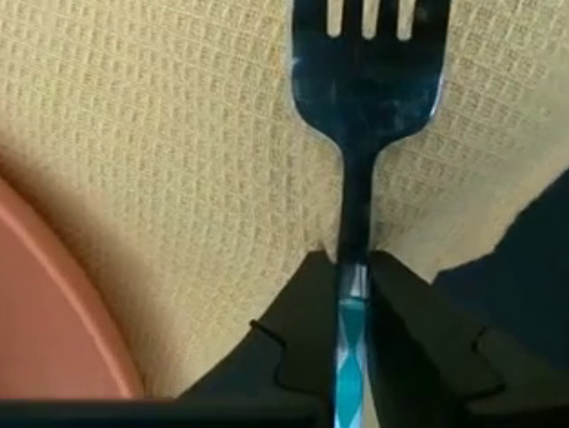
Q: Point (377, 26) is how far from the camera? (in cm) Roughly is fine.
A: Approximately 11 cm
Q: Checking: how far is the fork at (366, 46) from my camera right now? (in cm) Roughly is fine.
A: Approximately 11 cm
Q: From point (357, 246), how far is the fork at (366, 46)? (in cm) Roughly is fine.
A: Approximately 4 cm
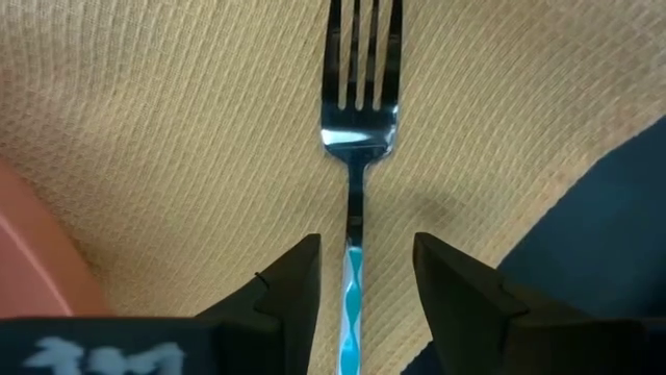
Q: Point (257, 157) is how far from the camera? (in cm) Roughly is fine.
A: Approximately 11 cm
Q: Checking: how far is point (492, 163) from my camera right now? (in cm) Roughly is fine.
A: Approximately 10 cm
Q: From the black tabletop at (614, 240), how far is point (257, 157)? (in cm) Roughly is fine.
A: Approximately 13 cm
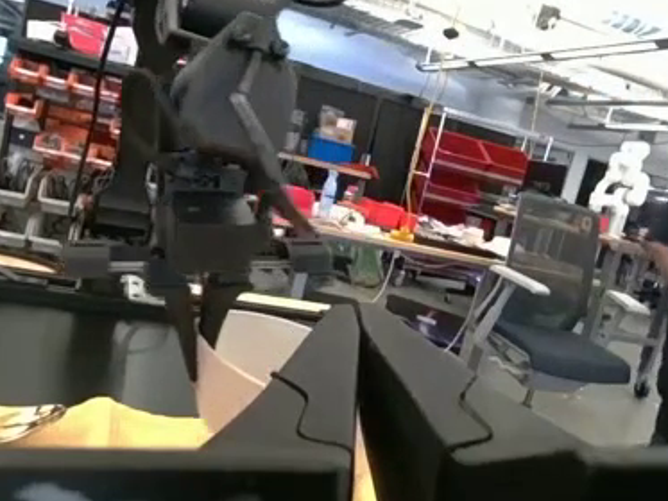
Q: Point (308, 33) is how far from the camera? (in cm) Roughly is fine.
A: Approximately 501 cm
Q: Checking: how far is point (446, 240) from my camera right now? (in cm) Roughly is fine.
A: Approximately 286 cm
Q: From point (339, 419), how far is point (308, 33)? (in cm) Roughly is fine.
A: Approximately 532 cm
